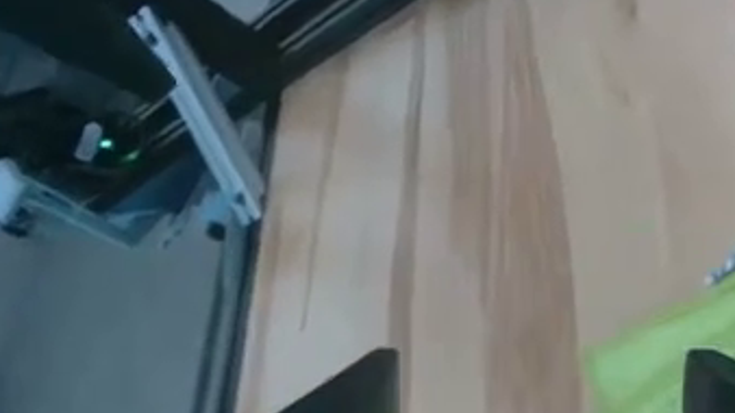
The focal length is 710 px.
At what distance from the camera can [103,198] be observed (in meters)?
0.69

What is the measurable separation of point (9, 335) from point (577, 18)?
2.98 meters

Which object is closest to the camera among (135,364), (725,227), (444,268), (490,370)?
(725,227)

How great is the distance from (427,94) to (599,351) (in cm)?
20.1

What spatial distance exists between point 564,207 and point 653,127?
5.0cm

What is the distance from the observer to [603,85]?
30.9 centimetres

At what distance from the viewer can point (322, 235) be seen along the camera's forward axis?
42.6 centimetres

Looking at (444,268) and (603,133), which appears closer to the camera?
(603,133)

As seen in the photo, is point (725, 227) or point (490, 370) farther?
point (490, 370)

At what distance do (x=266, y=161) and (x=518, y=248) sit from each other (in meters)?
0.25

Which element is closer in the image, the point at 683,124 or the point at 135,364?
the point at 683,124

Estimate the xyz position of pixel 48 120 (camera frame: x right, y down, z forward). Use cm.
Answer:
(-26.2, -7.0, 64.3)

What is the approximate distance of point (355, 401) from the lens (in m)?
0.09

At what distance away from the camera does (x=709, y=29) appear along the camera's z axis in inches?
10.95

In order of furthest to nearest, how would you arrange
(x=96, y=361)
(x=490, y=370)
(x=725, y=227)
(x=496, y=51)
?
(x=96, y=361)
(x=496, y=51)
(x=490, y=370)
(x=725, y=227)

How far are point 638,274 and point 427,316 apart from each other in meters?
0.11

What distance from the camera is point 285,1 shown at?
528 millimetres

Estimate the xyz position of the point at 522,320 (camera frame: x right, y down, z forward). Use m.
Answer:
(0.065, 0.048, 0.288)

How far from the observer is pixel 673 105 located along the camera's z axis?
276 mm

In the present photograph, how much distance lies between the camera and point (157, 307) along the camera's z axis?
2.13 meters

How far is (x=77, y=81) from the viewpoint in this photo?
65.8 cm

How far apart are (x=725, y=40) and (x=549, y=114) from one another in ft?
0.28

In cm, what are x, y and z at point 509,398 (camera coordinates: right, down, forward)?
(5.8, 7.7, 27.6)
